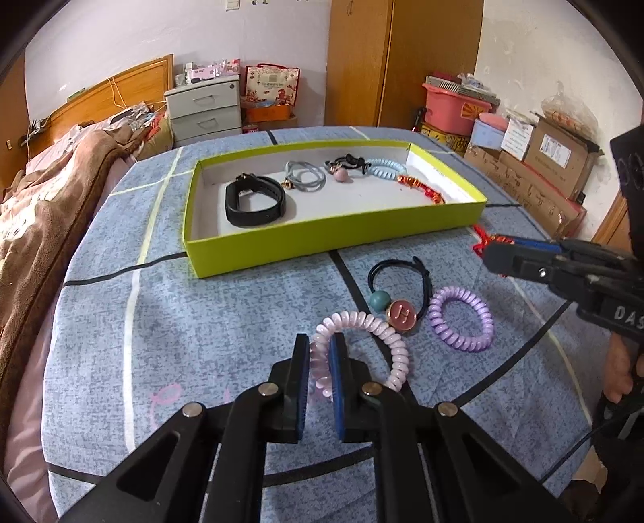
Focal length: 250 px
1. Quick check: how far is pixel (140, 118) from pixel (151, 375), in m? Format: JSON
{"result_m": 1.549}
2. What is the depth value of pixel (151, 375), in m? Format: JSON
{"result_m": 0.112}
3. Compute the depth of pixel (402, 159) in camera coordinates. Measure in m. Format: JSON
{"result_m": 0.307}
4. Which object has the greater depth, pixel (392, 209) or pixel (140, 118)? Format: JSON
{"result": "pixel (140, 118)"}
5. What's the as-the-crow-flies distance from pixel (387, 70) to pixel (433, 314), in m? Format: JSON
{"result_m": 1.129}
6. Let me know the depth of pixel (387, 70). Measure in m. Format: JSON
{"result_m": 0.764}
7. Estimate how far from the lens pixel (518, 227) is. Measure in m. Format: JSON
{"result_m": 0.239}
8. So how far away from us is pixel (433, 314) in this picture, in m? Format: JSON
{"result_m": 0.148}
